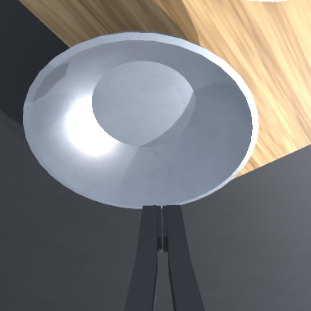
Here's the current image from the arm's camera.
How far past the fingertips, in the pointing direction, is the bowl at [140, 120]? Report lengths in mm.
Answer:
Roughly 75 mm
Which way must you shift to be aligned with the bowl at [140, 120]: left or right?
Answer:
Left
